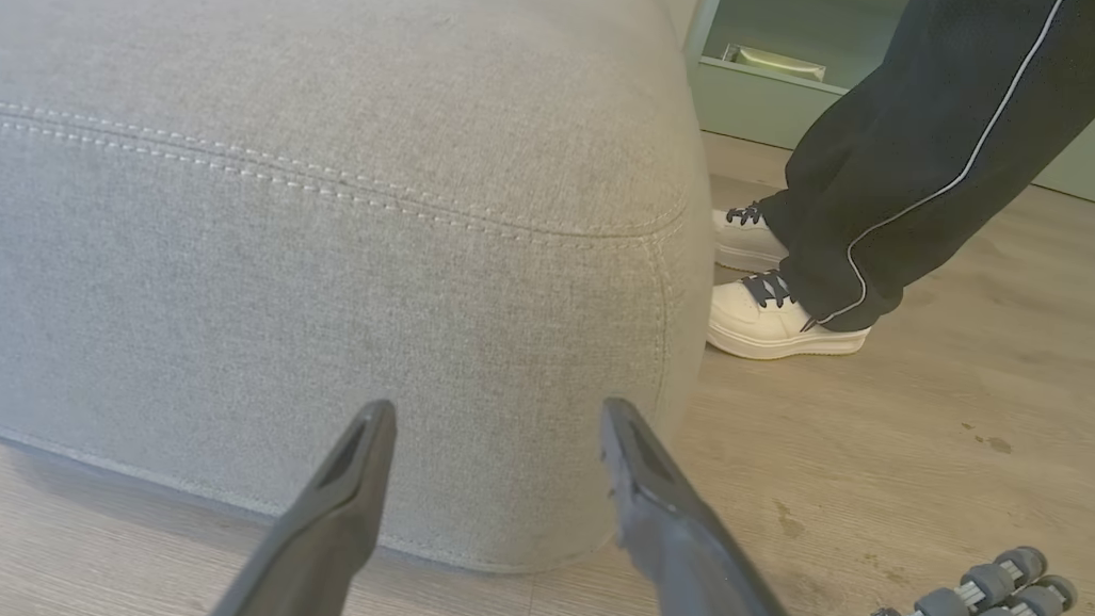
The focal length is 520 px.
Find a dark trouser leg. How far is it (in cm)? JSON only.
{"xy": [920, 145], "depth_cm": 53.7}
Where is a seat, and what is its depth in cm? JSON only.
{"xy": [261, 197], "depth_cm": 20.5}
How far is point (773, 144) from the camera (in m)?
1.402
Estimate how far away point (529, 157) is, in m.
0.218
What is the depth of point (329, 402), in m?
0.244
